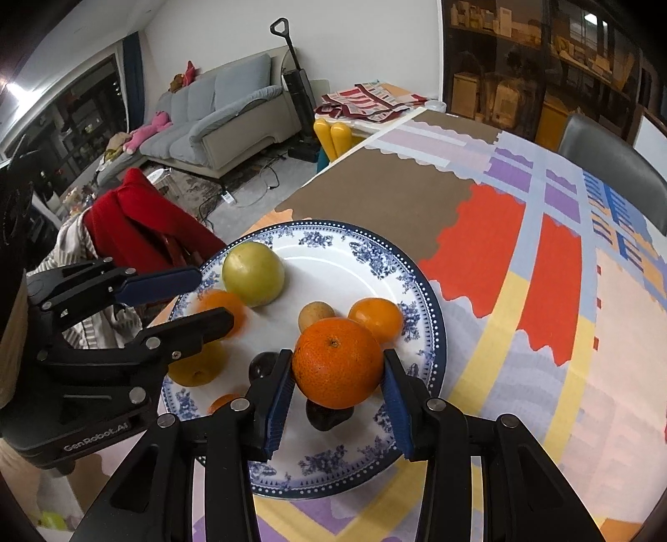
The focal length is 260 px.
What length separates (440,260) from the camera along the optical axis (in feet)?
0.669

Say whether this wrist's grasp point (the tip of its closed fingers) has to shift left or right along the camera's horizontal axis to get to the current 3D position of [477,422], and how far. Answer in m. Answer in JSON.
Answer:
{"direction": "right", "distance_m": 0.045}

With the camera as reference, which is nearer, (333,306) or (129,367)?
(129,367)

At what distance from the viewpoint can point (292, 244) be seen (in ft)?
0.722

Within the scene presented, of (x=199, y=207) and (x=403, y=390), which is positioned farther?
(x=199, y=207)

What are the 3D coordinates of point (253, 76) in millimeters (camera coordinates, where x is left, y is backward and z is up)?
(626, -1358, 1574)

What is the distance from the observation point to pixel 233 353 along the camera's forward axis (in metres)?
0.176

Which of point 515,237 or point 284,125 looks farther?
point 284,125

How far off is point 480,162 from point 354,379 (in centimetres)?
34.1

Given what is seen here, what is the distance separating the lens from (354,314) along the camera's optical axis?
0.520ft

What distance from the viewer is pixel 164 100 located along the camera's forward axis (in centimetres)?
221.3

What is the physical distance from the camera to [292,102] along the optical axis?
4.984 ft

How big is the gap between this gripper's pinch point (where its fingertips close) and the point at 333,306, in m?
0.063

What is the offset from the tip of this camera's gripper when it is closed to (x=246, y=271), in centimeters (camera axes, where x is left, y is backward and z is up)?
(6.4, -3.9, 4.7)

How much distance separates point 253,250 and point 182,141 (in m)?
2.072

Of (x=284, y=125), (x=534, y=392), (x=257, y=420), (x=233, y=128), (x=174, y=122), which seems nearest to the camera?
(x=257, y=420)

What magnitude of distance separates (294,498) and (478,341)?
6.22 inches

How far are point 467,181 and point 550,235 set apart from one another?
11.8cm

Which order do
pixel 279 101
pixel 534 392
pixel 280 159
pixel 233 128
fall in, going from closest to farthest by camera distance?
pixel 534 392, pixel 233 128, pixel 279 101, pixel 280 159

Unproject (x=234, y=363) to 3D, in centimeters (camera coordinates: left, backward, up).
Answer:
(7.5, -17.1, -5.5)

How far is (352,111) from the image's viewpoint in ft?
3.151

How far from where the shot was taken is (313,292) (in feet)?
0.644

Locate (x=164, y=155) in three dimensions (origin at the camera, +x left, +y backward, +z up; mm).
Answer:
(1553, -1692, 1182)

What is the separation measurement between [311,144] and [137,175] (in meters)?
1.645

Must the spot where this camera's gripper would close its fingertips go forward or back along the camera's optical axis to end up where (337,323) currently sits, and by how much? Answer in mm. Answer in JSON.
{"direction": "back", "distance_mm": 19}

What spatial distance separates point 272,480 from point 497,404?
0.151 metres

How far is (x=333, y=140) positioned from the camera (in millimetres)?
1003
